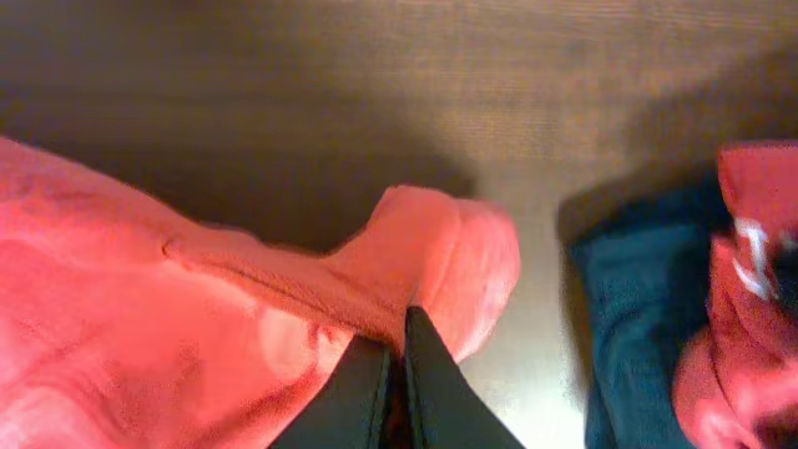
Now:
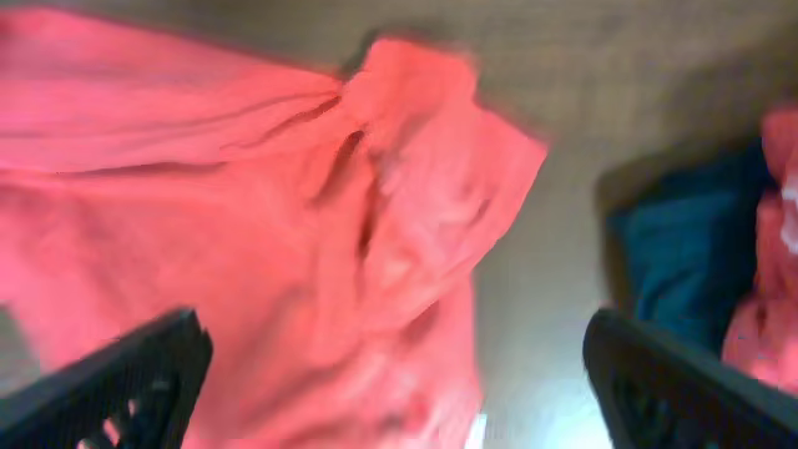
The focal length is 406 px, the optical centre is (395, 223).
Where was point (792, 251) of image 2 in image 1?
[747, 287]
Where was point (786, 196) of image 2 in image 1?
[740, 232]
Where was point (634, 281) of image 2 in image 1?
[593, 311]
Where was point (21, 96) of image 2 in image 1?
out of view
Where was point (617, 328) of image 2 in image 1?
on the gripper
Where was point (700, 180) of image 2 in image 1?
[660, 210]
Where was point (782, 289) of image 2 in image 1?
[735, 328]
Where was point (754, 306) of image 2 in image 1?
[707, 344]
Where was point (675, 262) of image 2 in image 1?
[634, 294]
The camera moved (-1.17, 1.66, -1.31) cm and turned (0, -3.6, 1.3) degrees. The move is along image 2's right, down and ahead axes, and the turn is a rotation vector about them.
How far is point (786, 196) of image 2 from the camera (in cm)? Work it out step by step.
In image 1: (740, 232)
Lens distortion: small
Corrected for the turn = (740, 232) rotated by (0, 3.6, -1.3) degrees = (787, 224)
Disparity in y = 224 − 196 = 28 px
Pixels from centre = 224 − 223 = 1 px
Depth = (focal length × move down − pixels from centre × move ahead) / disparity = (406 × 1.66 − 1 × (-1.31)) / 28 = (673.96 − (-1.31)) / 28 = 675.27 / 28 = 24.1 cm
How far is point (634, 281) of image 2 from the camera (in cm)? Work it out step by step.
In image 1: (593, 311)
Lens distortion: small
Corrected for the turn = (593, 311) rotated by (0, 3.6, -1.3) degrees = (628, 309)
Disparity in y = 309 − 281 = 28 px
Pixels from centre = 309 − 223 = 86 px
Depth = (focal length × move down − pixels from centre × move ahead) / disparity = (406 × 1.66 − 86 × (-1.31)) / 28 = (673.96 − (-112.66)) / 28 = 786.62 / 28 = 28.1 cm
